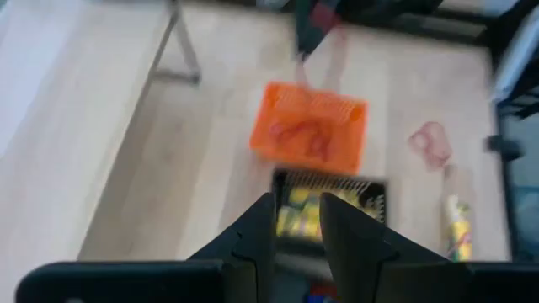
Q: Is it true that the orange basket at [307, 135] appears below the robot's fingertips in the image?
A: No.
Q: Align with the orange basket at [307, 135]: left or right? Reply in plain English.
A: With respect to the fingers, the orange basket at [307, 135] is located on the right.
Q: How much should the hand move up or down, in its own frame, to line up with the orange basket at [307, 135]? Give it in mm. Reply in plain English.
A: The gripper's vertical error to the orange basket at [307, 135], expressed in its own frame, is 66 millimeters down.
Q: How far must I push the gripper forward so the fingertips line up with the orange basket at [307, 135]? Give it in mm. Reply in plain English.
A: In the pointing direction, the distance still to close between the jaws and the orange basket at [307, 135] is 329 millimeters.
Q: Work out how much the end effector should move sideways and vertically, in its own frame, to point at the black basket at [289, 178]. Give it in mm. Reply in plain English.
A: To center the black basket at [289, 178] on the tool axis, the gripper moves 14 millimeters right and 108 millimeters down.
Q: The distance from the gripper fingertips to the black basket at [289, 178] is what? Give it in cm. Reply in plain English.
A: The distance from the fingertips to the black basket at [289, 178] is 27.6 centimeters.
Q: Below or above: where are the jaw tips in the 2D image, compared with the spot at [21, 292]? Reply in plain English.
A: In the 2D image, the jaw tips are above the spot at [21, 292].
